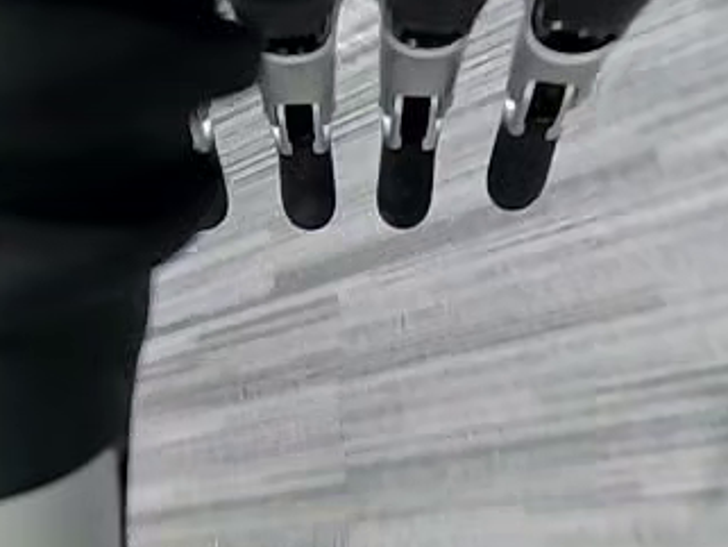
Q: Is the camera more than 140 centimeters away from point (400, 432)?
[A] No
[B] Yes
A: [A] No
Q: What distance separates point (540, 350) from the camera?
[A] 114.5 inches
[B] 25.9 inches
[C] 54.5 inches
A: [B] 25.9 inches
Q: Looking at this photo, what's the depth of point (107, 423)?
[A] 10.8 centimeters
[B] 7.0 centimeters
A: [B] 7.0 centimeters
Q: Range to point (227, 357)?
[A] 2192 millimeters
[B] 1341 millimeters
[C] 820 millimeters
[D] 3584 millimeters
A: [C] 820 millimeters
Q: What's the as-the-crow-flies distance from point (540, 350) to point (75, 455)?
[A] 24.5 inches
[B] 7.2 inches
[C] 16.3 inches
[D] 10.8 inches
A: [A] 24.5 inches
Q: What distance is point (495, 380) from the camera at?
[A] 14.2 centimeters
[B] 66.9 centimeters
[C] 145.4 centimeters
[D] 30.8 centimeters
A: [B] 66.9 centimeters
